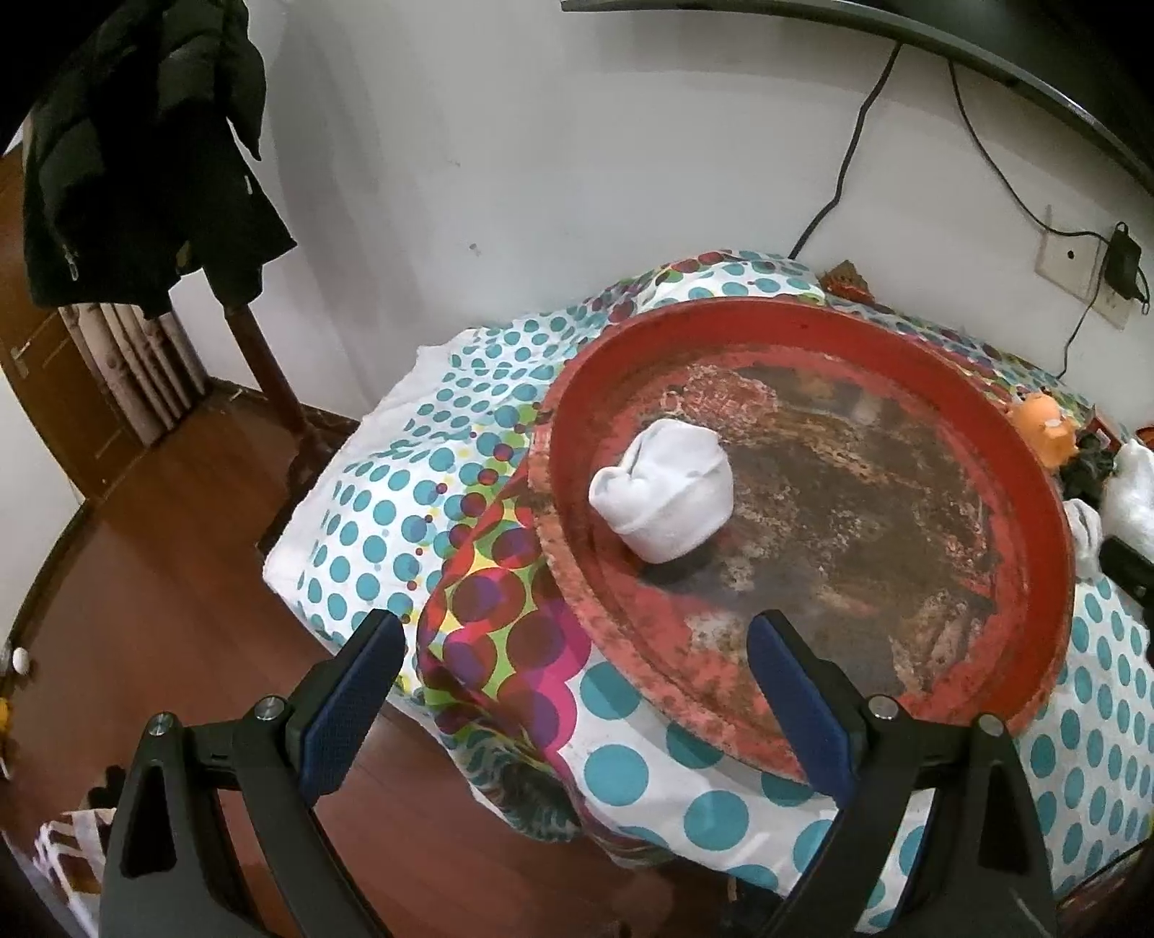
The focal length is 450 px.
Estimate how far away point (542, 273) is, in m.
0.571
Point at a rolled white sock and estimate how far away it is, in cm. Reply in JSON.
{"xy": [663, 498], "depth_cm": 17.1}
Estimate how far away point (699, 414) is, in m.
0.266
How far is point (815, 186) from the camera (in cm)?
32.9
